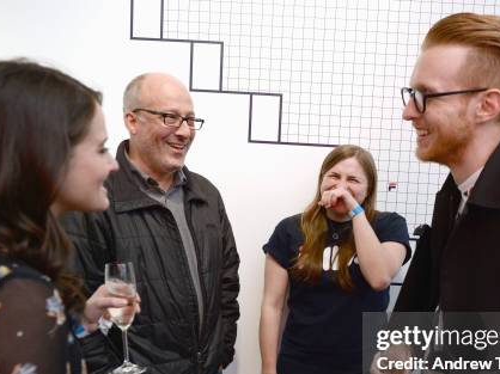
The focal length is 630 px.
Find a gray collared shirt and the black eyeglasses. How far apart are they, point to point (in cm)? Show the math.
Gray collared shirt: pixel (187, 241), depth ~ 152.9 cm
Black eyeglasses: pixel (425, 97), depth ~ 115.7 cm
Difference in the image plane ~ 56.5 cm
Depth difference = 152.9 - 115.7 = 37.2 cm
Total distance = sqrt(difference in the image plane**2 + depth difference**2) = sqrt(56.5**2 + 37.2**2) = 67.6 cm
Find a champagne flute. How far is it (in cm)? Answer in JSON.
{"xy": [123, 314], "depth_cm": 123.8}
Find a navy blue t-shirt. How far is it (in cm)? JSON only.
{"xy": [328, 305], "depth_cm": 167.1}
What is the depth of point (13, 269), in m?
0.842
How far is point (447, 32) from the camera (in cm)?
114.1
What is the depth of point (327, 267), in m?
1.673
